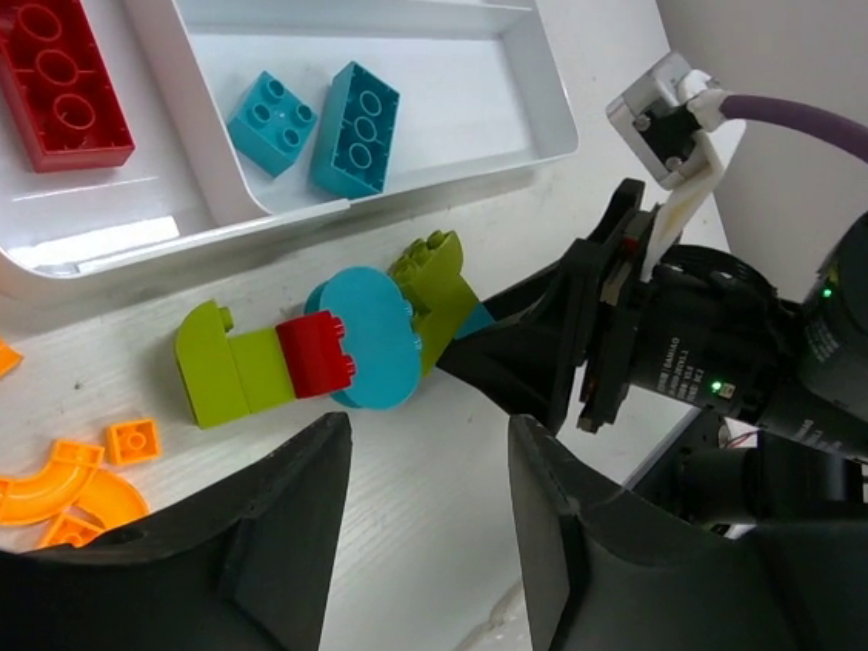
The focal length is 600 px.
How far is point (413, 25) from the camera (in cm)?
35.9
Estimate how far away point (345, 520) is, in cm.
29.7
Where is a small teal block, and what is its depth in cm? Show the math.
Pixel: (270, 125)
Edge pixels: (249, 155), (294, 95)
Apparent size = sqrt((294 - 249)**2 + (155 - 95)**2) = 75 px
Physical size ~ 3.6 cm
Depth = focal length * physical size / apparent size = 600 * 3.6 / 75 = 28.8 cm
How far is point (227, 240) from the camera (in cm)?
23.4
